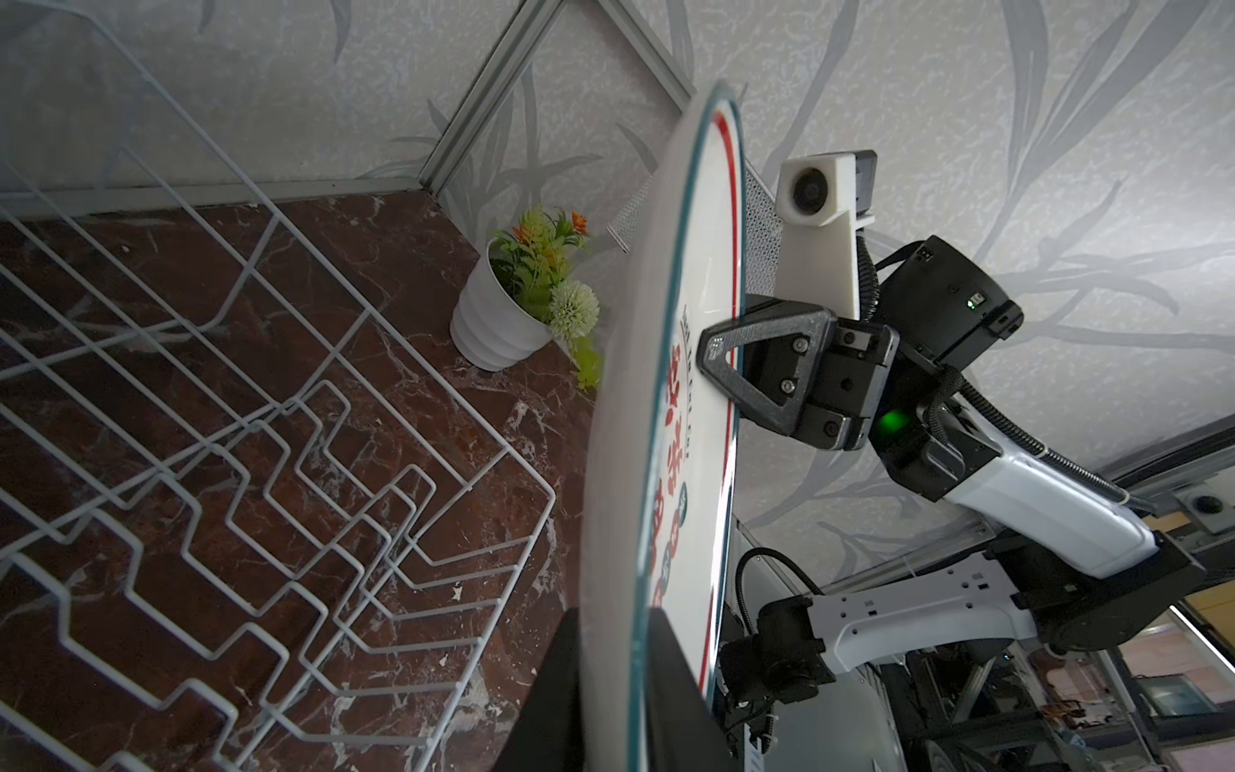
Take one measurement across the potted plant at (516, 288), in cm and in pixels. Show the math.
Actual size ≈ 15.1 cm
Edge pixels: (468, 279), (598, 304)
Size in the image = √((598 − 468)² + (304 − 279)²) = 132 px
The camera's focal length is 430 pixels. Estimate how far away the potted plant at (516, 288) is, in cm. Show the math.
Distance = focal length × actual size / size in the image = 430 × 15.1 / 132 = 49.2 cm
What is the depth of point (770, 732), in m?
0.561
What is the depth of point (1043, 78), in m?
0.515
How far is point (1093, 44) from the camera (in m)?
0.494
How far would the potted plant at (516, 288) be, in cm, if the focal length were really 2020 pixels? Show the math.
Distance = focal length × actual size / size in the image = 2020 × 15.1 / 132 = 231.1 cm
